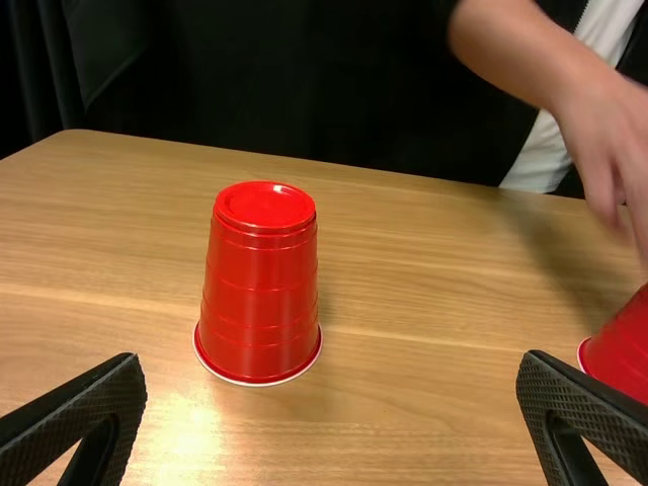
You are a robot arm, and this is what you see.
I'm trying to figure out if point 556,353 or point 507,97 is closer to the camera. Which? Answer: point 556,353
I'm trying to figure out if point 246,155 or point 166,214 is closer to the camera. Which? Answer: point 166,214
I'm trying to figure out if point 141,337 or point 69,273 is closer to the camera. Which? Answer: point 141,337
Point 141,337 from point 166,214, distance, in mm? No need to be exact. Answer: 180mm
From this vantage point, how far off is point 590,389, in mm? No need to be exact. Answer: 67mm
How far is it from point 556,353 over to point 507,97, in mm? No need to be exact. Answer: 400mm
